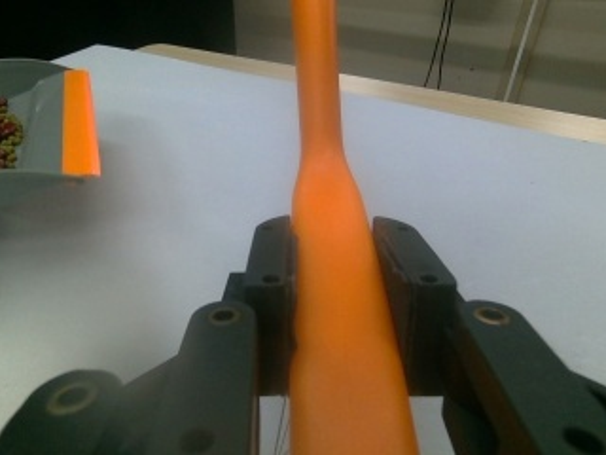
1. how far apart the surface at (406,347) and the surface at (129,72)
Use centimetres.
I get 49.7 centimetres.
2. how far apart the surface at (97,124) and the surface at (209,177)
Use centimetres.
I get 15.2 centimetres.
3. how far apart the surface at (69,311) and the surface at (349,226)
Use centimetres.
I get 16.2 centimetres.
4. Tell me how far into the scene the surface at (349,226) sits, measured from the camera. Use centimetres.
Close to 11.2 centimetres.
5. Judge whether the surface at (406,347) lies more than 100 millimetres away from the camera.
nope
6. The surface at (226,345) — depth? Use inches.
About 2.5 inches from the camera.
